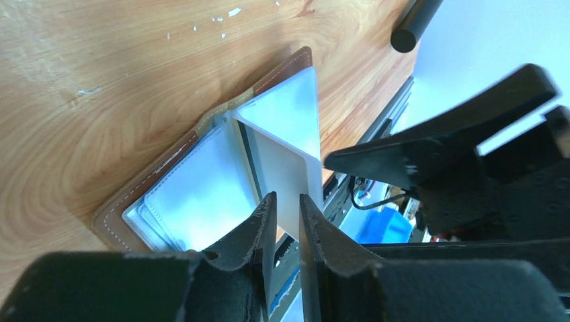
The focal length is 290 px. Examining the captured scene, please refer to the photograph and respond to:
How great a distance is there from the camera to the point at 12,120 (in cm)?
8.3

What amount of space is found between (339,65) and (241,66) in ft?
0.476

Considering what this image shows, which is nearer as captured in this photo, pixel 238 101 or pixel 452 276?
pixel 452 276

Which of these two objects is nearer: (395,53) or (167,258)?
(167,258)

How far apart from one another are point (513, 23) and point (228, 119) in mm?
666

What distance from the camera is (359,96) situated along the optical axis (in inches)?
14.60

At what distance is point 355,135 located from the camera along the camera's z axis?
0.415 m

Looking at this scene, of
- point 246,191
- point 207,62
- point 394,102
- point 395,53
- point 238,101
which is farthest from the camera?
point 394,102

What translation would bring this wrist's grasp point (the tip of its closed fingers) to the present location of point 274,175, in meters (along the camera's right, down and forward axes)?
(-0.007, -0.011, 0.012)

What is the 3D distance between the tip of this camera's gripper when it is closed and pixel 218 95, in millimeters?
65

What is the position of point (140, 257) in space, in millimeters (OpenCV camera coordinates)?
(-17, 11, 33)

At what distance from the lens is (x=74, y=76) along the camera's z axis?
0.093m

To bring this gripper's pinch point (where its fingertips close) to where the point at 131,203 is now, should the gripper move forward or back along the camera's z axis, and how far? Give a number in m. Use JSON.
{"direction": "back", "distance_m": 0.029}

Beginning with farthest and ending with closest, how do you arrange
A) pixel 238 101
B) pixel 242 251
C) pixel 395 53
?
pixel 395 53
pixel 238 101
pixel 242 251

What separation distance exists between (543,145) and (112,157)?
0.210 meters

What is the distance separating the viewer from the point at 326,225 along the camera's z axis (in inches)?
3.86

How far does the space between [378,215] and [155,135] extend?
807 mm

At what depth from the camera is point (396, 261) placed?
1.32 inches

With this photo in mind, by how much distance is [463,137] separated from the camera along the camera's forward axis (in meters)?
0.159

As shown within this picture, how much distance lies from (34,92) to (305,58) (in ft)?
0.523

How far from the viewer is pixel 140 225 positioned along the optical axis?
0.409 feet

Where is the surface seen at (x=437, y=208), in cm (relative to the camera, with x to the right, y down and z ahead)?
(9.6, 2.9, 18.7)

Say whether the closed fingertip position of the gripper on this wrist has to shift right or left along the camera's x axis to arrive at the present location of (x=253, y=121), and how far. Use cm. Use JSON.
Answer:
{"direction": "left", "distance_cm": 2.0}

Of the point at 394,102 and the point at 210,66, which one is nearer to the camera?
the point at 210,66

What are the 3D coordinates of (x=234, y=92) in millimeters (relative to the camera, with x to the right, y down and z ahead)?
(-31, -40, 164)

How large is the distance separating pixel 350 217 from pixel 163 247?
0.458 meters

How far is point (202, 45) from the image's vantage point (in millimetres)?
133
